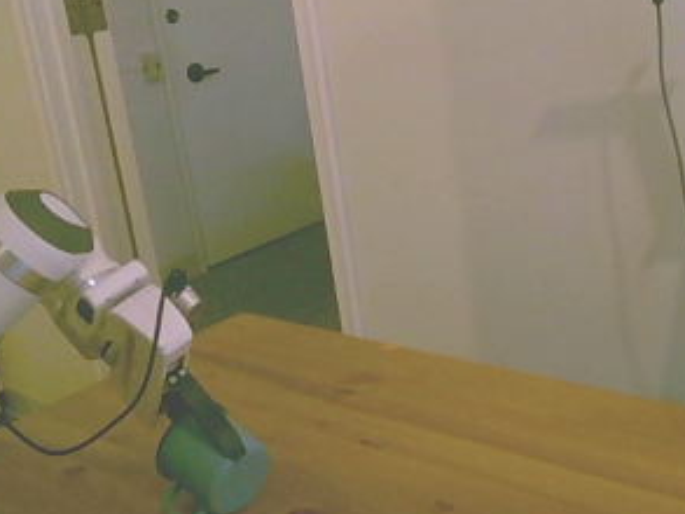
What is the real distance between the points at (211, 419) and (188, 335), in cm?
8.8
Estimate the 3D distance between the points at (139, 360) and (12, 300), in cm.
12.9
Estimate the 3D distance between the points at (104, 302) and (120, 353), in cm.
8.7
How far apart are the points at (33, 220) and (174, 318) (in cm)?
15.3
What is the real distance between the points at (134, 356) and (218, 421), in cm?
10.4
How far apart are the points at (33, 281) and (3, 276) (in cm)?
2.7
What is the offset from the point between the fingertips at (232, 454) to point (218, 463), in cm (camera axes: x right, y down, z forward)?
-1.5, 1.2, 1.1
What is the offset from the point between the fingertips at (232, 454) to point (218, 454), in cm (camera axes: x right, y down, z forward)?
-1.6, 0.4, 1.6
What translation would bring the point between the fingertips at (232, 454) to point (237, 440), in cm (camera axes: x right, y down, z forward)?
0.7, -1.8, -1.9
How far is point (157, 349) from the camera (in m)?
0.831
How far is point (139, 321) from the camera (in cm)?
83.2
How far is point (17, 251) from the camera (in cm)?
81.9
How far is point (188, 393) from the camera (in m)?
0.870
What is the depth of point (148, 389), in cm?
90.4
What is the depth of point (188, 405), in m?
0.873
